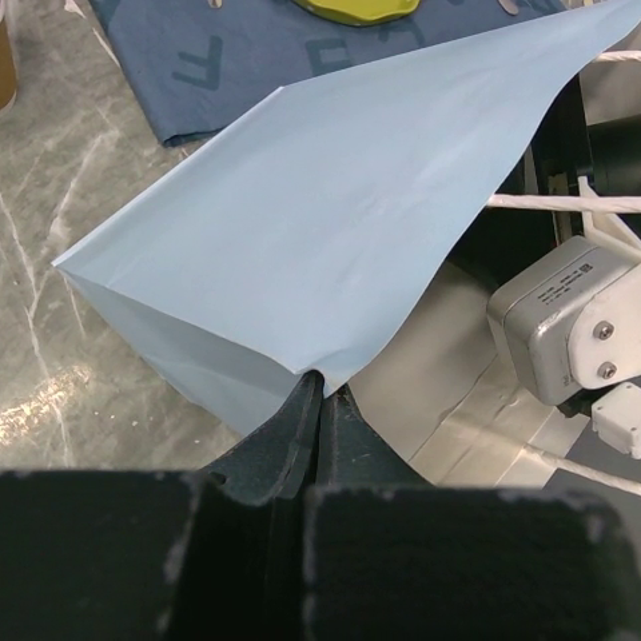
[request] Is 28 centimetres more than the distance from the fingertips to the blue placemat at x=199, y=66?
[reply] No.
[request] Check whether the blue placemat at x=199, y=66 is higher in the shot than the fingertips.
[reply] Yes.
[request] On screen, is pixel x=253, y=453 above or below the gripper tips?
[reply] Below.
